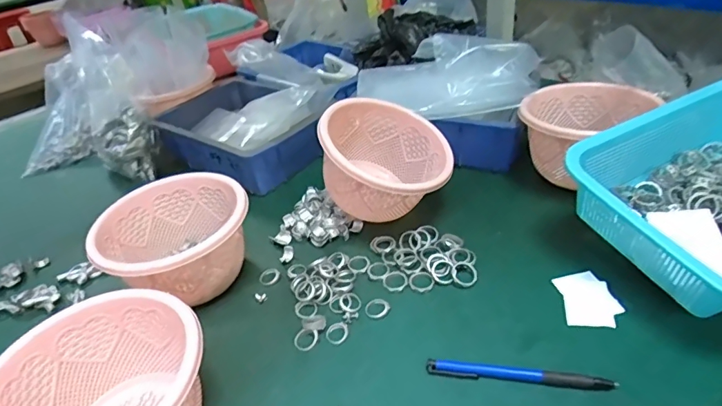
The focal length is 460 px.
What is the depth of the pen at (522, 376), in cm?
36.3
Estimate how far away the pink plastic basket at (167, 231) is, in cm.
48.1
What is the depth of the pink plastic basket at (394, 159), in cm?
52.1
